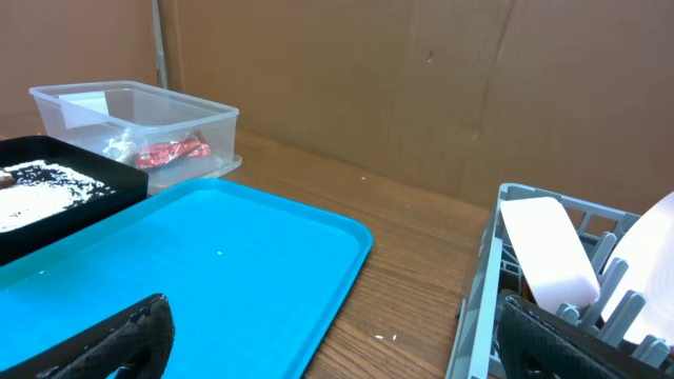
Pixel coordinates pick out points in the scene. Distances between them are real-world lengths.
As the crow flies, the spot at pixel (470,233) to the spot at pixel (129,242) is forty-six centimetres.
The camera is separated from the spot at pixel (129,242) by thirty-nine centimetres.
The camera sees the spot at pixel (616,117) at a depth of forty-seven centimetres.
From the camera, the spot at pixel (298,162) is more distant than the spot at pixel (488,295) by forty-six centimetres.
The depth of the spot at pixel (254,204) is fifty-one centimetres.
